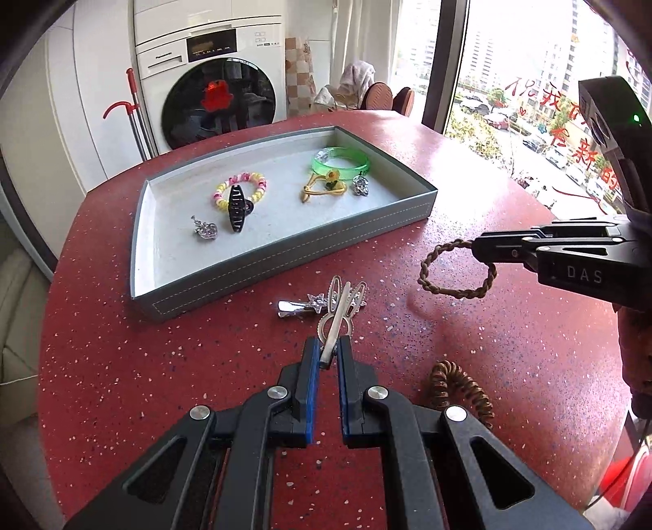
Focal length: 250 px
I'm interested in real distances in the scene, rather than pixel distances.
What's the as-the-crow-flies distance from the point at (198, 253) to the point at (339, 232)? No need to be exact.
0.13 metres.
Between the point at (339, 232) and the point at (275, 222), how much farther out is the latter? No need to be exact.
0.04 metres.
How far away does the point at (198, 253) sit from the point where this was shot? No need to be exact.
0.21 metres.
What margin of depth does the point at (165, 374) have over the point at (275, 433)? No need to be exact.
0.08 metres.
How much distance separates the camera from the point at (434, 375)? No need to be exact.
0.14 metres.
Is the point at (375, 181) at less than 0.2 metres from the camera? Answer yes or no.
No.
